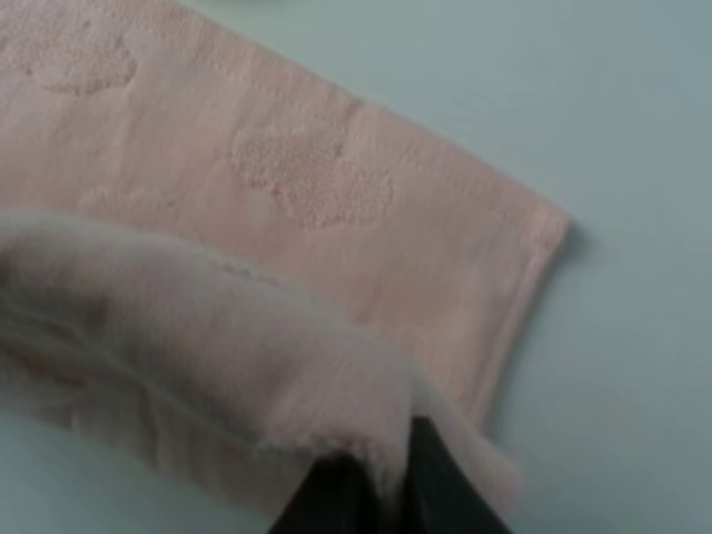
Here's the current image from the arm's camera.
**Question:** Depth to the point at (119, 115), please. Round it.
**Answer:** 20cm.

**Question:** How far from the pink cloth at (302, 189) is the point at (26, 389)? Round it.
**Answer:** 10cm.

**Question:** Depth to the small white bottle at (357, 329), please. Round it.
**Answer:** Can't see any small white bottle.

